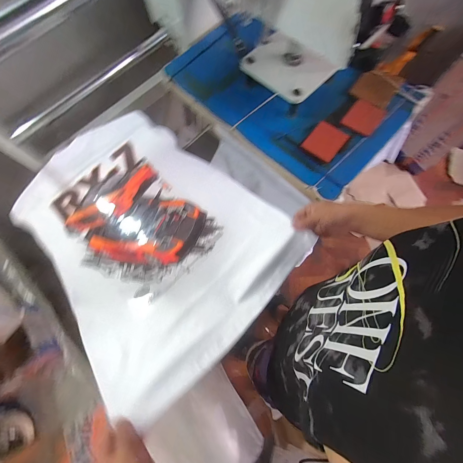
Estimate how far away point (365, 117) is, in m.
0.575
